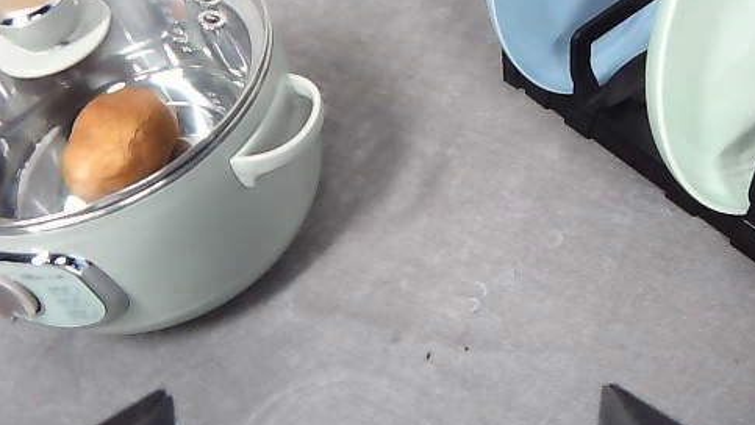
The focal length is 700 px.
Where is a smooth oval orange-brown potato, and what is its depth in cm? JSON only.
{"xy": [125, 135], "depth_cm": 45.7}
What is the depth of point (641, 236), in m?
0.464
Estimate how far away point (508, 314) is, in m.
0.446
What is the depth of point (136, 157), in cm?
46.2
